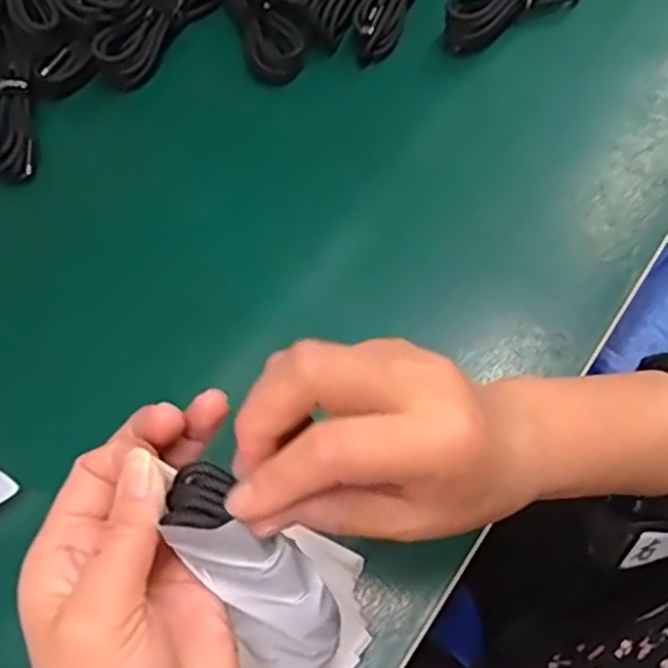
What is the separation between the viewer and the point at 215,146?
1.749ft

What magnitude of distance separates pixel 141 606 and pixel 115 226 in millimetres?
369

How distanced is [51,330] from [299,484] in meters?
0.365

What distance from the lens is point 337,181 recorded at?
1.713 ft

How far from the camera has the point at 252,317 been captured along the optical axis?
0.543 metres

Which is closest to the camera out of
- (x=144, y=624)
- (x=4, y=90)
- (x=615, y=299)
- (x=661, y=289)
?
(x=144, y=624)

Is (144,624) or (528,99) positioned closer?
(144,624)

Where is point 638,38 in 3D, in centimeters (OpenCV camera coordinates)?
(21.8, -21.0, 51.7)

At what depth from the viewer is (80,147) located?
52.5 cm

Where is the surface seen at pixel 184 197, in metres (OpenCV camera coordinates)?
(-0.110, -0.099, 0.542)

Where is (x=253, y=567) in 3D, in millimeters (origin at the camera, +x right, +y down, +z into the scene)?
(-29, 84, 253)

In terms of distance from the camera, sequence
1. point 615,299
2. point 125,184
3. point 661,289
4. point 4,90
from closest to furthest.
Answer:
point 615,299, point 4,90, point 125,184, point 661,289

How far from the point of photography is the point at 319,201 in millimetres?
528

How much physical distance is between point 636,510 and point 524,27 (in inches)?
14.25

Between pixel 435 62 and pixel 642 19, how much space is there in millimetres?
156

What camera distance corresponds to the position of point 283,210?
53.6 centimetres

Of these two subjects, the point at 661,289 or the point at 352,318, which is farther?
the point at 661,289

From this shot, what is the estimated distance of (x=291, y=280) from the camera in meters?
0.539

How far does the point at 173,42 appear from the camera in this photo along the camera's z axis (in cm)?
52.3

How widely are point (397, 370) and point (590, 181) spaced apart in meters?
0.309

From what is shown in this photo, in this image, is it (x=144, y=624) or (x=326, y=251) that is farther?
(x=326, y=251)

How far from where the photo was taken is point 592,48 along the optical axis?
512 mm

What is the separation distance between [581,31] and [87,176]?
0.367 meters
